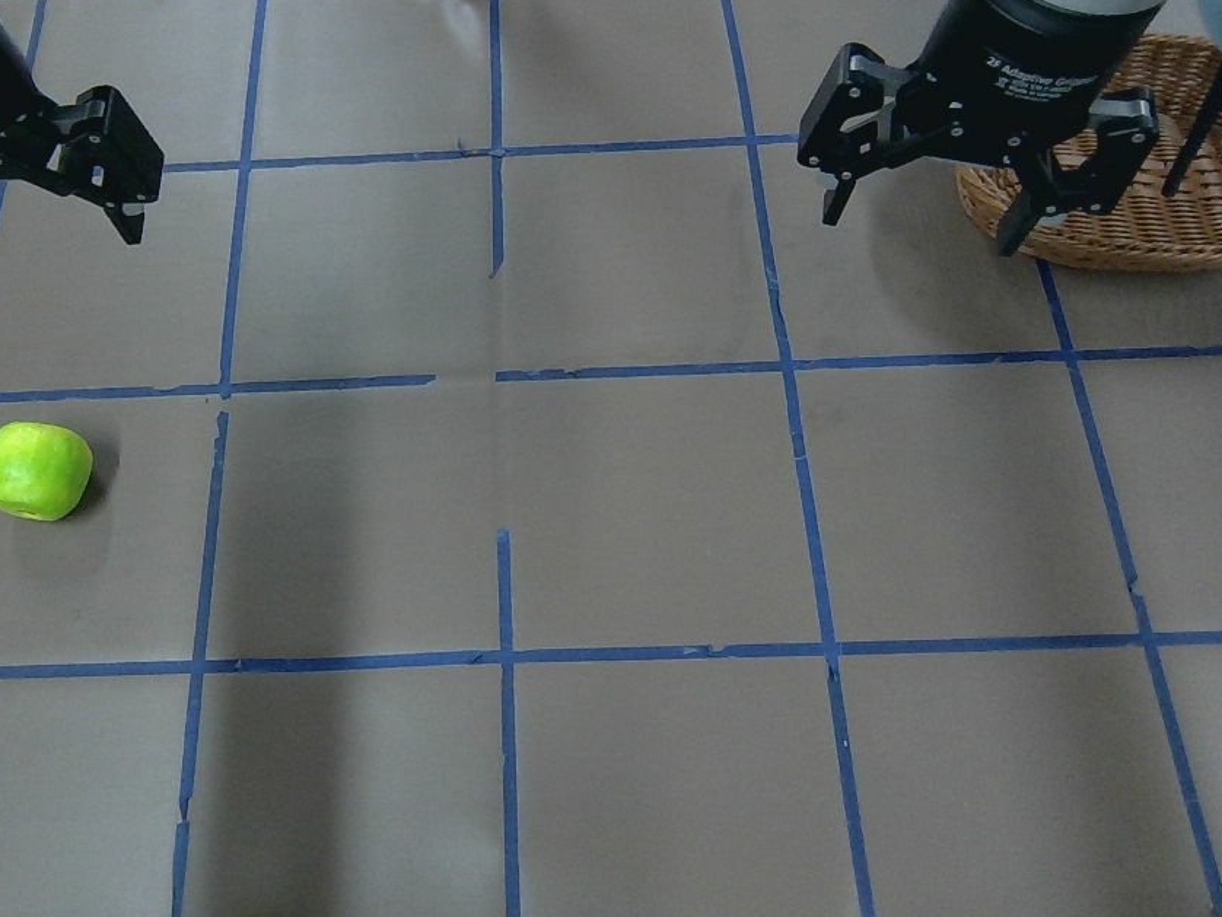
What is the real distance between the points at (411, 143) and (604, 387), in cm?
31.7
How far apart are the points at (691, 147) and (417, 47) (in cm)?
29.9
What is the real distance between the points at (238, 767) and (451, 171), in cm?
56.0
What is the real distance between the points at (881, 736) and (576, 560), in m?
0.256
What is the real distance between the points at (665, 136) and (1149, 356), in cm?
45.9
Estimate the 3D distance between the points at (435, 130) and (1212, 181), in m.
0.705
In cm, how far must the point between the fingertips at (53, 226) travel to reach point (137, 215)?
6.0
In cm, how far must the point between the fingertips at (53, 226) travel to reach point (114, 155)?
10.5
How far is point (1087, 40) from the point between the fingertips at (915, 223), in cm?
16.2
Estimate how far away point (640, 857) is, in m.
0.719
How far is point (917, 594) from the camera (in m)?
0.792
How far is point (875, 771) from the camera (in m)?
0.741
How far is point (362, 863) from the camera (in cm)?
73.2
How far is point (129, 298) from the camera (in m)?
0.940
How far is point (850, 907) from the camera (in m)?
0.702
